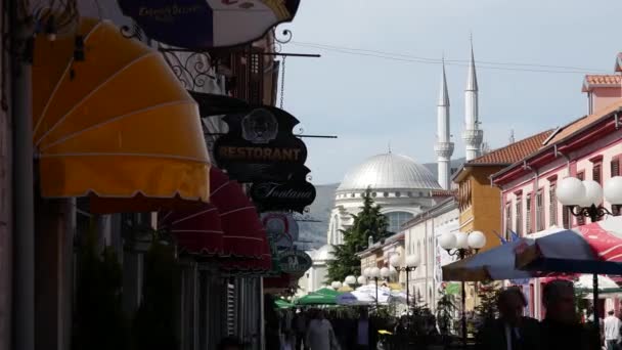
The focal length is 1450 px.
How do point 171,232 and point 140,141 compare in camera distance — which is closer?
point 140,141

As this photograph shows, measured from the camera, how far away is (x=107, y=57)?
919 cm

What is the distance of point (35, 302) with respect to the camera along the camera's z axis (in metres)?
9.77

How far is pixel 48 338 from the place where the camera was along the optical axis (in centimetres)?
982

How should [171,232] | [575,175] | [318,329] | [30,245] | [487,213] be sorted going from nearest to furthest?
[30,245] → [171,232] → [318,329] → [575,175] → [487,213]

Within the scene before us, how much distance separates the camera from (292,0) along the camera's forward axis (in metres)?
9.98

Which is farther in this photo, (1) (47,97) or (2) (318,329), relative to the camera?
(2) (318,329)

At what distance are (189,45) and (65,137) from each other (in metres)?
1.48

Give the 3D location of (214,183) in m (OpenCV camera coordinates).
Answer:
(-1.08, 0.10, 16.23)

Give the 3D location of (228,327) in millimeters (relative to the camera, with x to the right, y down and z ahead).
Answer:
(-1622, 3012, 28578)

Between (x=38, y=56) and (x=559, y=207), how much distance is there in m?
42.1

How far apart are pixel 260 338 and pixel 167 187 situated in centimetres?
2814

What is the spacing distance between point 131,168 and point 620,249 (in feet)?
21.7

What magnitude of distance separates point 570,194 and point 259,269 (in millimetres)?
4432

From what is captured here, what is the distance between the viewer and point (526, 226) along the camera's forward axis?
2242 inches

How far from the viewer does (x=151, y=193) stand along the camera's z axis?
885 centimetres

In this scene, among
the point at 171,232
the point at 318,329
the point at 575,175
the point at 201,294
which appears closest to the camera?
the point at 171,232

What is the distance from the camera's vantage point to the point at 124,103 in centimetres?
886

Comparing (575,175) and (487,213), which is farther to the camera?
(487,213)

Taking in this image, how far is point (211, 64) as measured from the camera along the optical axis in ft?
56.1

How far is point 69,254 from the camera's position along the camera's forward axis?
10.2 meters

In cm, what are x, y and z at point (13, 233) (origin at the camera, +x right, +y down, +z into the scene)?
(-171, 34, 834)

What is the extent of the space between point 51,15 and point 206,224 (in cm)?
615
